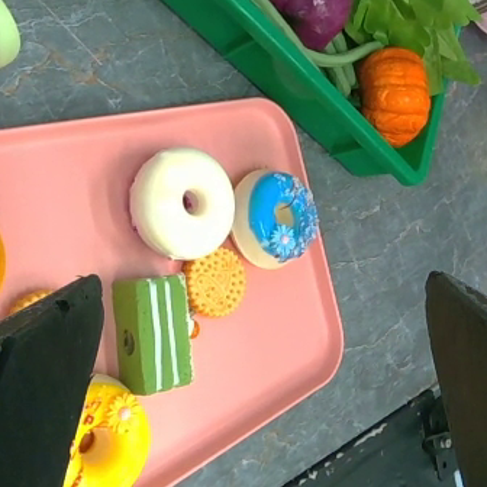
<question>Sweeping the gripper from the image's left edge toward its right edge, which object does it meet first, the blue donut at <284, 241> or the yellow donut at <110, 444>?</question>
<answer>the yellow donut</answer>
<question>From this camera angle, which side of the yellow donut at <110, 444> should you avoid searching to find the blue donut at <284, 241>: right or left?</question>
<answer>left</answer>
<question>Trimming the image upward from its lower edge, which of the yellow donut at <110, 444> or the blue donut at <284, 241> is the last to be trimmed off?</question>
<answer>the blue donut</answer>
